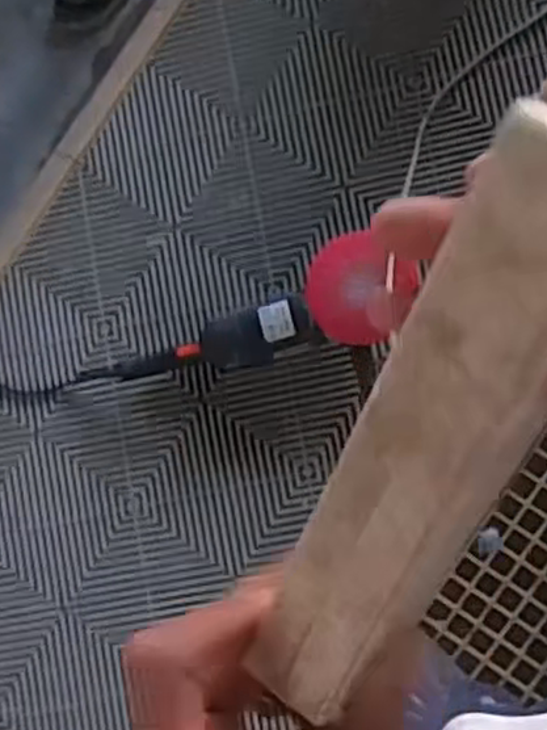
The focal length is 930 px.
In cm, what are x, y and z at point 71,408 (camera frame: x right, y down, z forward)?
(-31.0, 6.8, 144.6)

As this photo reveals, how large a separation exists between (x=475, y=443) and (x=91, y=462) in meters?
1.27

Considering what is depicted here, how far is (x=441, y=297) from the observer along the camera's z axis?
0.22 m

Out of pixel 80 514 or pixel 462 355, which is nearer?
pixel 462 355

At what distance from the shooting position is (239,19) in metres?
1.46

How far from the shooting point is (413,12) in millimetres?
1424

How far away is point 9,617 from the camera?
4.810ft

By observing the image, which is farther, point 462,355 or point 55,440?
point 55,440

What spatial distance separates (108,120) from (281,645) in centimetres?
131.2

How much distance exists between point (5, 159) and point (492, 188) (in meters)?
1.42

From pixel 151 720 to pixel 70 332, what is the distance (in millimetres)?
1229

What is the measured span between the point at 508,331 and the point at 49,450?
131.7 centimetres

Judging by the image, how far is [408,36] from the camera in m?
1.43

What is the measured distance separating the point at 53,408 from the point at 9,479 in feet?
0.43

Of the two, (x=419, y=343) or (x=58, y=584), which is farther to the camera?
(x=58, y=584)

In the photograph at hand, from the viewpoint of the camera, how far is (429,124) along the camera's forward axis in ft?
4.65

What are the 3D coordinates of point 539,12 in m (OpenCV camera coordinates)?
(0.396, -0.523, 1.368)

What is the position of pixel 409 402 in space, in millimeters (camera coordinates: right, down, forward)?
(33, 9, 225)

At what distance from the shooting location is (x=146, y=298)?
4.761 feet

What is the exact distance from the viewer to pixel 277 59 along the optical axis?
1453 mm

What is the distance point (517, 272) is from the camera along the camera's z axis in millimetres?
202
